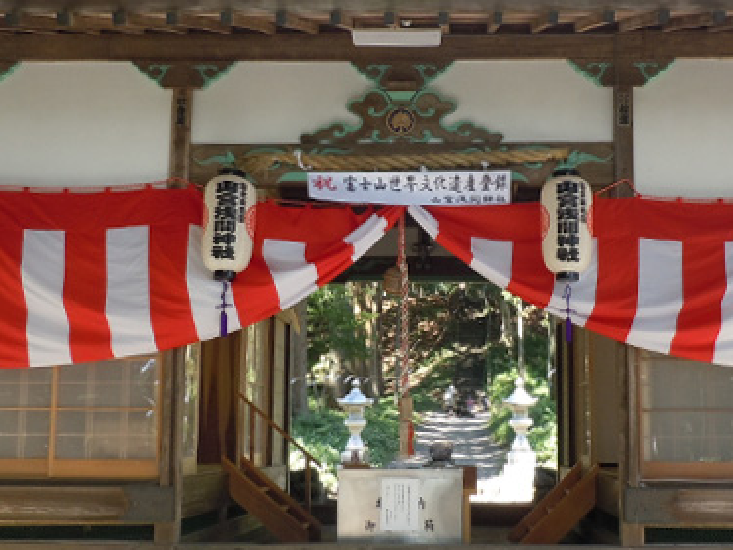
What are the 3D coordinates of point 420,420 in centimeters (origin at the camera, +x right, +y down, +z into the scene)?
(142, 380, 2591)

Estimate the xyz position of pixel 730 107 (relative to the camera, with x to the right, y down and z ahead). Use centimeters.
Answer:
(250, -115, 673)

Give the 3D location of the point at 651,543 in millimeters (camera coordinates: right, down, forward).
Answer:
(1886, 1774, 6534)

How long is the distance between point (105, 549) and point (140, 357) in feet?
4.24

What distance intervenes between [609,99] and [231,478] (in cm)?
434

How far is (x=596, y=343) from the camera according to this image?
8936 millimetres

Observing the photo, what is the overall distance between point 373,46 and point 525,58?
3.47 ft

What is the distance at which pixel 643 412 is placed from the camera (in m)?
6.60

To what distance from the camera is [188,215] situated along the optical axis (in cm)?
677

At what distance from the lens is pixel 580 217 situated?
634cm

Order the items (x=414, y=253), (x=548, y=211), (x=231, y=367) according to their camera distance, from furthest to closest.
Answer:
(x=414, y=253) → (x=231, y=367) → (x=548, y=211)

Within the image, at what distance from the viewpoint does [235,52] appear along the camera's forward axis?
6941 mm

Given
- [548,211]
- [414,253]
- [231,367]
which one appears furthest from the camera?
[414,253]

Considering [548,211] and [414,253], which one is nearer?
[548,211]

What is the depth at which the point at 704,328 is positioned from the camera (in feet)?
20.9

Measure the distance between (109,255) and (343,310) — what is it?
13.0 meters

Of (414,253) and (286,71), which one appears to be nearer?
(286,71)

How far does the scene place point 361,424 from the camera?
29.2 feet

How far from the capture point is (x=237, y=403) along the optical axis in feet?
30.3

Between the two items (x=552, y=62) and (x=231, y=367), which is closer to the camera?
(x=552, y=62)

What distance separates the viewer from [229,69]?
6.98m

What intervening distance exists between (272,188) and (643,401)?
339 cm

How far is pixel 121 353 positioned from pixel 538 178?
3.05 m
